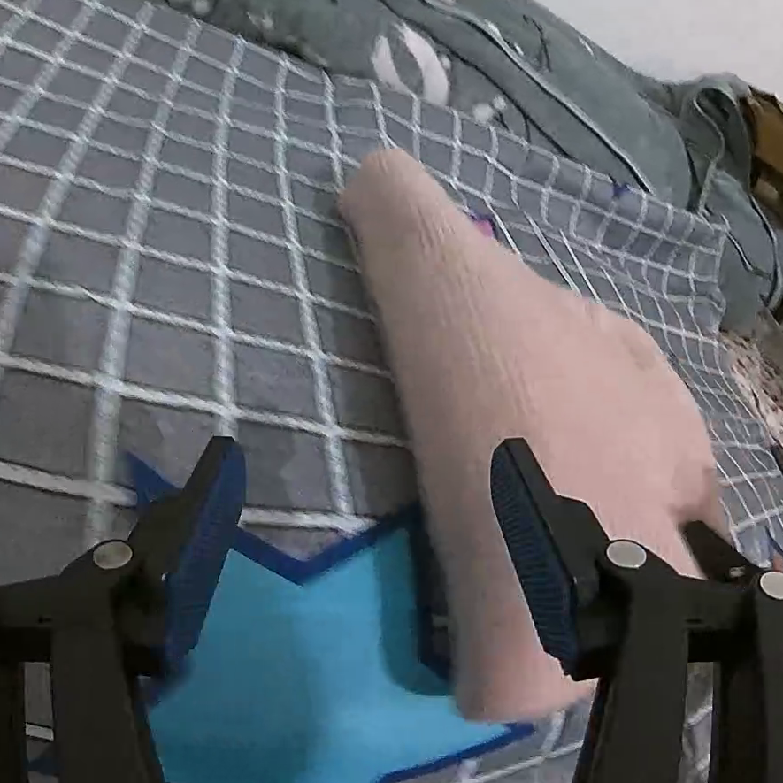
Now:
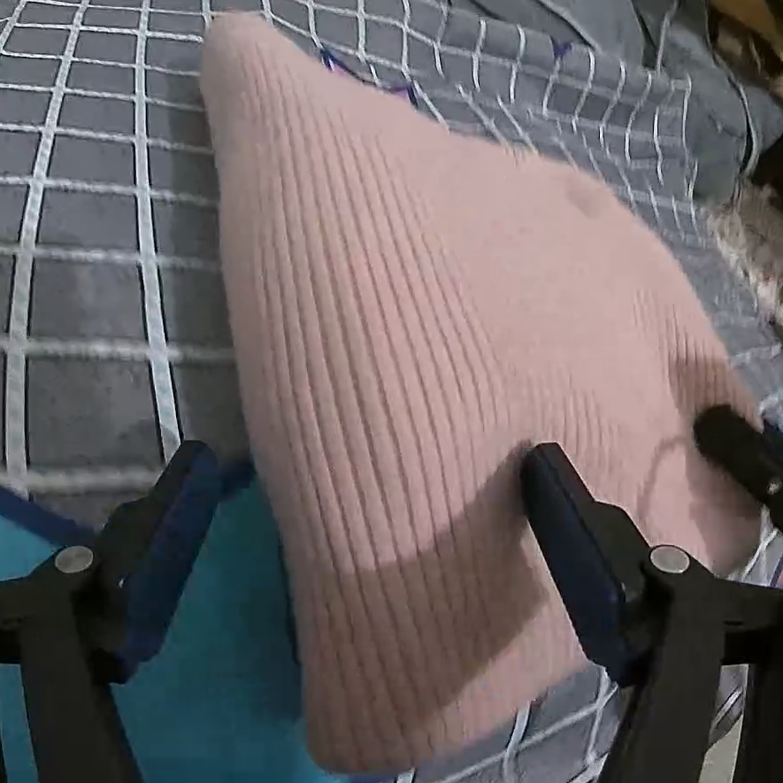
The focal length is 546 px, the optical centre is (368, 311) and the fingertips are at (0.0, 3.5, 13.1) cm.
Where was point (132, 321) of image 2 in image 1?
[308, 403]
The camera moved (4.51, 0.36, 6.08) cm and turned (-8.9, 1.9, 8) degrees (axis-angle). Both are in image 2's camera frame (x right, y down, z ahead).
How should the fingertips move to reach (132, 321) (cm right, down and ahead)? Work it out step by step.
Same point in image 1: (308, 403)
Lens distortion: too large to triangulate
Estimated depth ≈ 15.6 cm
Right of the camera ≈ -7.2 cm
Down from the camera ≈ 0.3 cm
Offset = (right, down, depth) − fingertips = (-7.2, 0.3, 15.6) − (0.0, 3.5, 13.1) = (-7.2, -3.2, 2.5) cm
Would closing now pinch that exact spot? no
